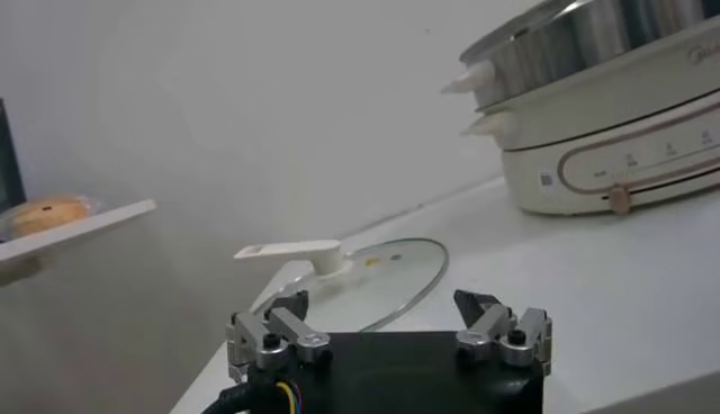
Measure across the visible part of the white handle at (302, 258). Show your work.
Actual size ≈ 14.2 cm
Endpoints: (234, 258), (343, 258)
Apparent size = 343 − 234 = 109 px
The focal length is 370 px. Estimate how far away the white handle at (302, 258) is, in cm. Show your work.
Depth = focal length × actual size ÷ apparent size = 370 × 14.2 ÷ 109 = 48.2 cm
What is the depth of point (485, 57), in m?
0.410
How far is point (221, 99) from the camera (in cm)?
77.7
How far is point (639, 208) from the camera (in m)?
0.362
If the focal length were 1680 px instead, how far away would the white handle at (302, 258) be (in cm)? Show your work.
Depth = focal length × actual size ÷ apparent size = 1680 × 14.2 ÷ 109 = 218.9 cm
